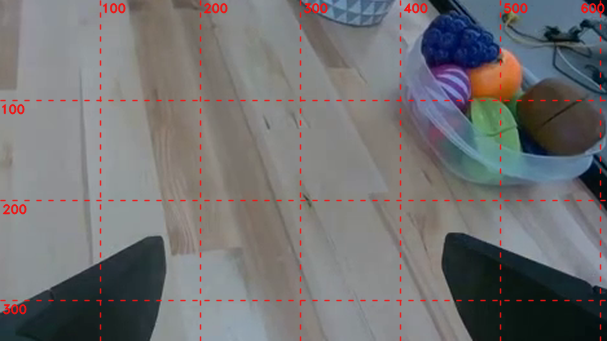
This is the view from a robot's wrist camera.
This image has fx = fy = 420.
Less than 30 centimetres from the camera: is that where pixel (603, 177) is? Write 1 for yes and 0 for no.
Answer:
0
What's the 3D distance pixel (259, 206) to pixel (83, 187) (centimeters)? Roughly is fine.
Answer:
11 centimetres
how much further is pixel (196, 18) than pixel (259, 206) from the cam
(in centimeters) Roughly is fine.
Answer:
11 centimetres
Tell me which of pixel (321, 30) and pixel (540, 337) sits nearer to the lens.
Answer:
Pixel (540, 337)
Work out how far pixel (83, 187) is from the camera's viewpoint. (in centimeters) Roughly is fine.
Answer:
25 centimetres
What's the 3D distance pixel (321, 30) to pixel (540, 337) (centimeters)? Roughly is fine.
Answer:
42 centimetres
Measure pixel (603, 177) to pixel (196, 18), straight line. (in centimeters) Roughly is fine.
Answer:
42 centimetres
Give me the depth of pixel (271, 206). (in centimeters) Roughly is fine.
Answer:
29 centimetres
